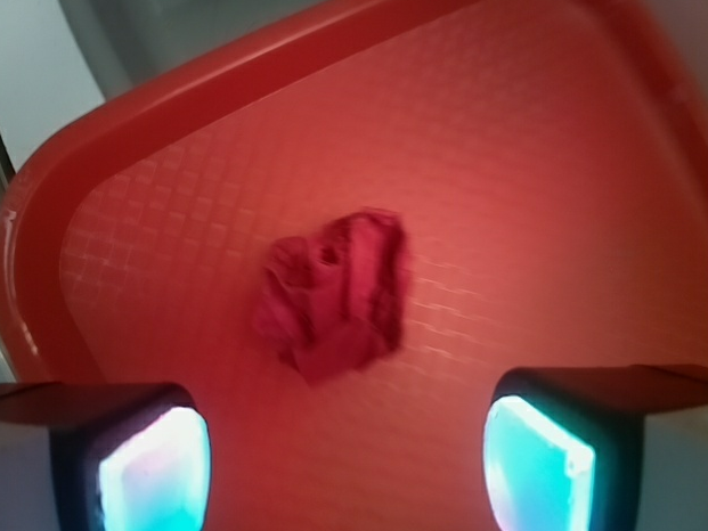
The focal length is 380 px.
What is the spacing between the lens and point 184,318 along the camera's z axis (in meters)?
0.153

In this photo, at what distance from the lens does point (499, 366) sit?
17.4 centimetres

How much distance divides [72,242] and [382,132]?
143 mm

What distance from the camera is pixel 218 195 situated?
0.159 meters

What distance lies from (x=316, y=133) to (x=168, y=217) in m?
0.074

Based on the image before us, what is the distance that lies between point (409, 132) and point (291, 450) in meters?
0.151

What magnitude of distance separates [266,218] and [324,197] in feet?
0.089

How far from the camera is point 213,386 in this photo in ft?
0.500

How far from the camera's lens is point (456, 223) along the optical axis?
177 mm

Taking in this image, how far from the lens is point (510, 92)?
0.612 feet

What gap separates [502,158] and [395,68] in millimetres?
67

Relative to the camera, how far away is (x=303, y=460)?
15.6 centimetres

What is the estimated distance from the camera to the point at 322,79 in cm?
17.0

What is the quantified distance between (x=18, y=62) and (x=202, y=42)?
8.6cm

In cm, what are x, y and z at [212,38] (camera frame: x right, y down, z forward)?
(-6.5, -10.5, 16.5)

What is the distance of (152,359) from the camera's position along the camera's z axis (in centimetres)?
14.9

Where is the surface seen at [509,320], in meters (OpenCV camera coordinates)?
(0.073, 0.026, 0.177)

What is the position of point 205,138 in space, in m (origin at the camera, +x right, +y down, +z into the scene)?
(-0.064, -0.055, 0.159)
